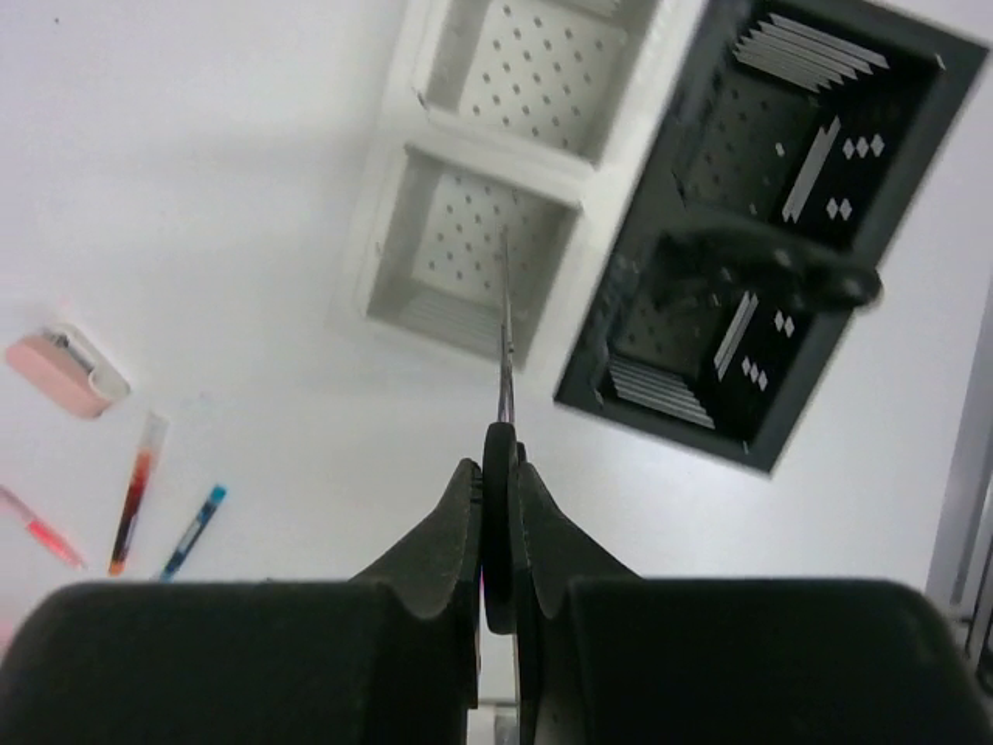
Q1. how far away is the pink eraser at column 64, row 370 from the camera in this shot
A1. 38.7 cm or so.

Q2. The white organiser at column 393, row 171 — depth?
A2. Maybe 24.6 cm.

Q3. Roughly how far is the white organiser at column 393, row 171 from the pink eraser at column 64, row 370 in the actual scene?
A3. It's about 28.7 cm.

Q4. What's the pink eraser at column 64, row 370's width?
A4. That'd be about 4.2 cm.

